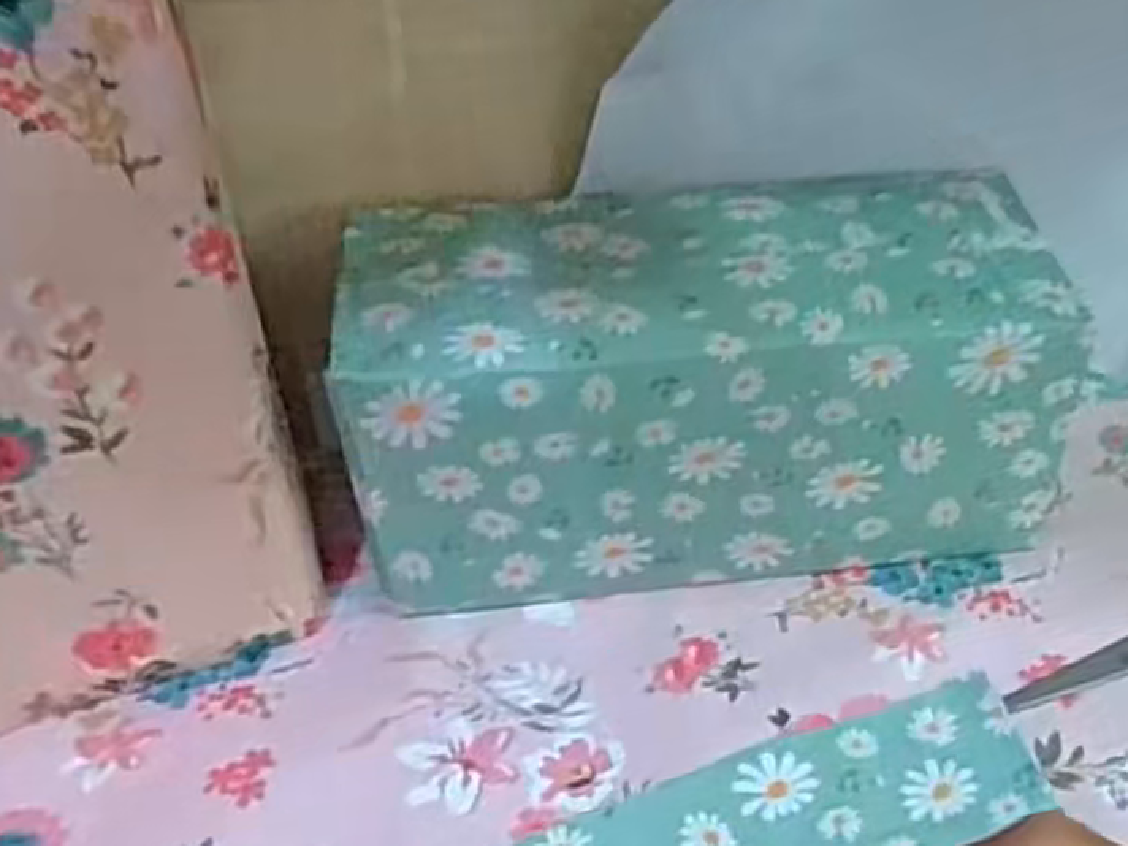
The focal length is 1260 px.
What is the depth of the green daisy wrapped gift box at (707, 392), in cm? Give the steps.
Edges: (328, 401), (1090, 350)
Actual size: about 21.5 cm
Apparent size = sqrt((1090 - 328)^2 + (401 - 350)^2) = 764 px
Depth = focal length * actual size / apparent size = 1260 * 21.5 / 764 = 35.5 cm
